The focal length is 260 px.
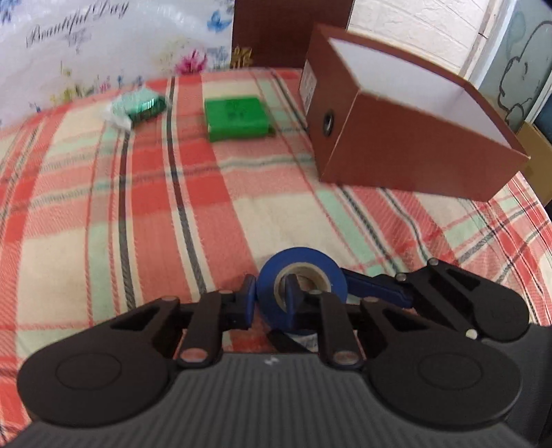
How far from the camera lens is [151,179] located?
8.00 inches

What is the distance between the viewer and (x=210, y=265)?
170 millimetres

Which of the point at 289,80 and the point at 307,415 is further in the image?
the point at 289,80

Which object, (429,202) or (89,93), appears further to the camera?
(89,93)

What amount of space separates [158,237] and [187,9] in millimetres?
318

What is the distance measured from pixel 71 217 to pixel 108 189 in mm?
42

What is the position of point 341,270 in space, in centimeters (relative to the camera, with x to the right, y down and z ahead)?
(4.5, 2.9, 15.4)

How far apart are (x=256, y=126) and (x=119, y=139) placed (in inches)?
5.70

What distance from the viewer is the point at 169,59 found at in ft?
1.004

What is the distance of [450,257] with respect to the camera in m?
0.208

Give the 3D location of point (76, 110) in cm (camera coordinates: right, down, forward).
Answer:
(-26.0, -15.3, 25.1)

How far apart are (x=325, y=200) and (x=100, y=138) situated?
24.3 cm

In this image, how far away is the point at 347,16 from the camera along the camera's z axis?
0.322m

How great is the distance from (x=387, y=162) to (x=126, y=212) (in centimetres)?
22.8

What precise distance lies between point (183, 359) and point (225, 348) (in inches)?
3.62

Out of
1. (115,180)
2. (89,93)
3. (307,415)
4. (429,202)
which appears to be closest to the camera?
(307,415)

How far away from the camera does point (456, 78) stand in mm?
278

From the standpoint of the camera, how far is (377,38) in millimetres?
390

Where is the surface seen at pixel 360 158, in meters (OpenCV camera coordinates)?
(0.080, -0.056, 0.209)

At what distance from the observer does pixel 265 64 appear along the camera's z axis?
37.0 centimetres

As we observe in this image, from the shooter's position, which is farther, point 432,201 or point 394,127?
point 432,201

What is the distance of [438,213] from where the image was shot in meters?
0.242

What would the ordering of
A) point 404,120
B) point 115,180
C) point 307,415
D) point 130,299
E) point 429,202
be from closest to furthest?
1. point 307,415
2. point 130,299
3. point 404,120
4. point 115,180
5. point 429,202
